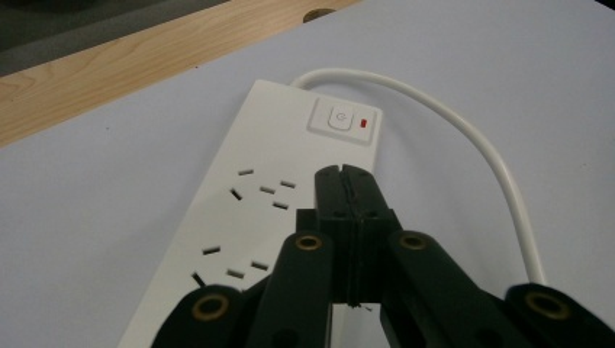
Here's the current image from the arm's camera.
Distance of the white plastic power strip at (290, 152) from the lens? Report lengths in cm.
17.4 cm.
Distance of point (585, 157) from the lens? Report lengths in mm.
219 mm.
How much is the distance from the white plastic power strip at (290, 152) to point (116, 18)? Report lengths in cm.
155.5 cm.
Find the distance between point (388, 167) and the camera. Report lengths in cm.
20.4 cm.
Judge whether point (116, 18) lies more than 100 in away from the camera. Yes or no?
No.
